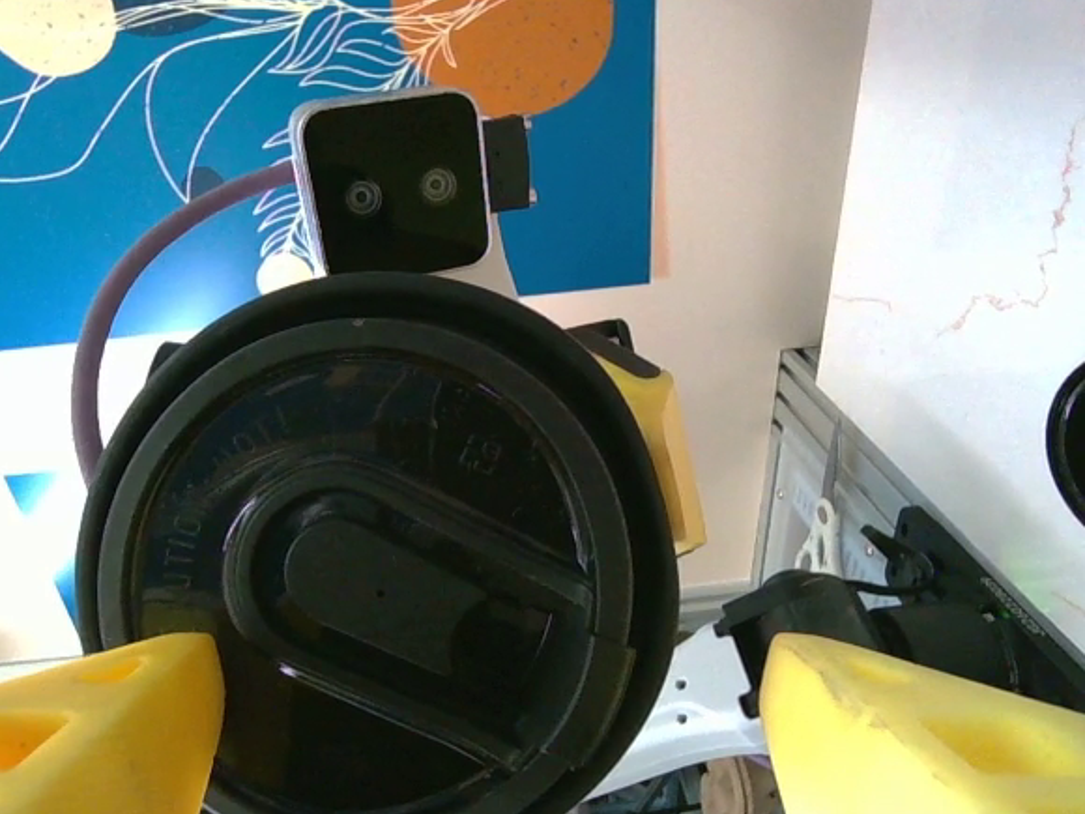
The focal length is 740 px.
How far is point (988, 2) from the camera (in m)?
0.38
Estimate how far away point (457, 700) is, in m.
0.09
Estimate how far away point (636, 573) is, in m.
0.10
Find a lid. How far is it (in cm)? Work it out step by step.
Pixel: (384, 485)
Opposite edges: (79, 564), (674, 564)
Apparent size = 674 − 79 = 595 px
True size ≈ 7.9 cm
Distance = focal length × true size / apparent size = 740 × 7.9 / 595 = 9.8 cm
